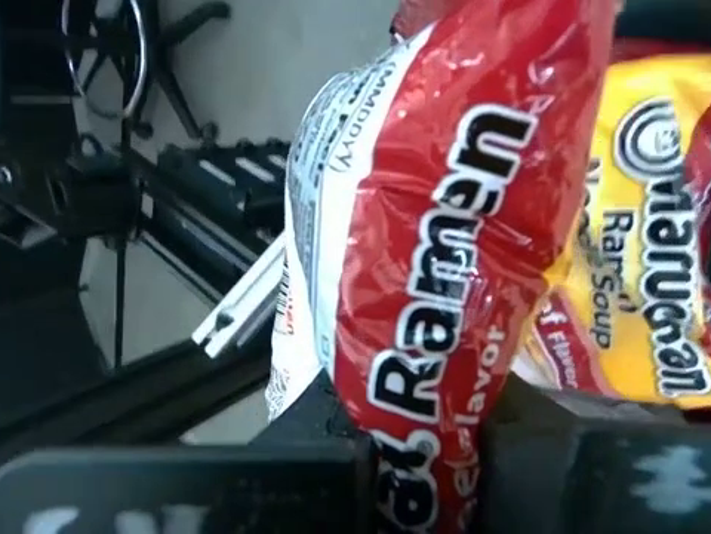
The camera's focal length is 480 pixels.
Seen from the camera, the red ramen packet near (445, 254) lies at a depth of 6 centimeters.
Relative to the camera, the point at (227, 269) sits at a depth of 38 centimeters.
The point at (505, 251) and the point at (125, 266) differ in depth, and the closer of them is the point at (505, 251).
